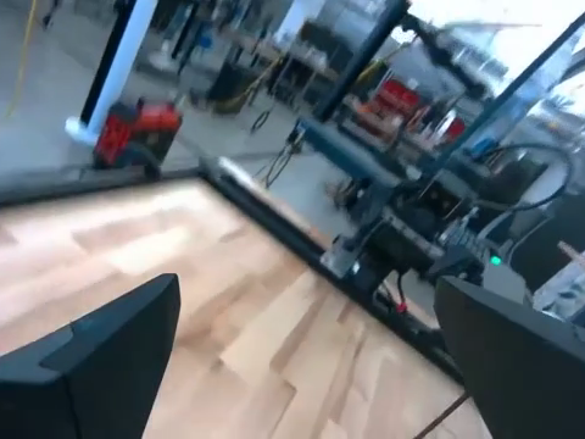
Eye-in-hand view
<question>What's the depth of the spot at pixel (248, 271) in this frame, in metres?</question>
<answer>approx. 0.589 m</answer>
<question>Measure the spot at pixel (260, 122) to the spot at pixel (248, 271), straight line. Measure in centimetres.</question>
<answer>approx. 418.3 cm</answer>
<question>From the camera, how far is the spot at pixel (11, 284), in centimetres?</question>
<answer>approx. 34.3 cm</answer>
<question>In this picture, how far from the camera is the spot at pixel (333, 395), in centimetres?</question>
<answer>approx. 47.1 cm</answer>
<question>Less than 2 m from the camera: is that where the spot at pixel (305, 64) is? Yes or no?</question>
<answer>no</answer>
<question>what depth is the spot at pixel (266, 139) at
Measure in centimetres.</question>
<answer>approx. 424.9 cm</answer>
